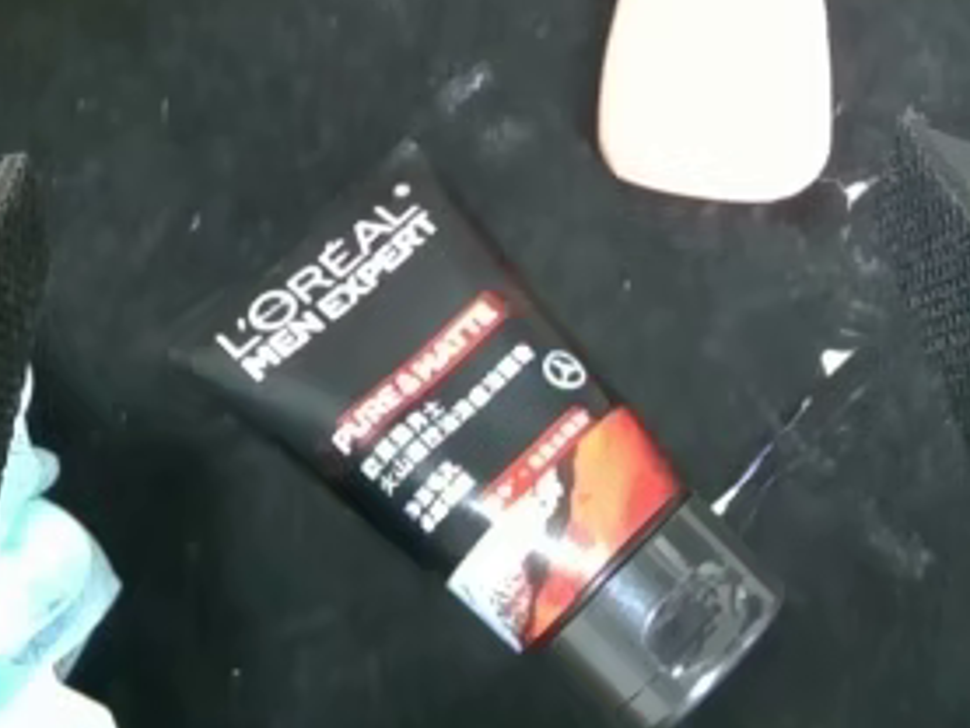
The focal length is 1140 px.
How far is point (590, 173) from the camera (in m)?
0.279
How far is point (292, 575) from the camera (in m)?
0.240
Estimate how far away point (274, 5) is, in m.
0.277
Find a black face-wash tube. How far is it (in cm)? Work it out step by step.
Pixel: (386, 358)
Opposite edges: (297, 253), (678, 719)
Span in the image = sqrt((678 - 297)**2 + (719 - 253)**2) = 602 px
Physical span ~ 12.1 cm
Depth = focal length * physical span / span in the image = 1140 * 12.1 / 602 = 22.9 cm
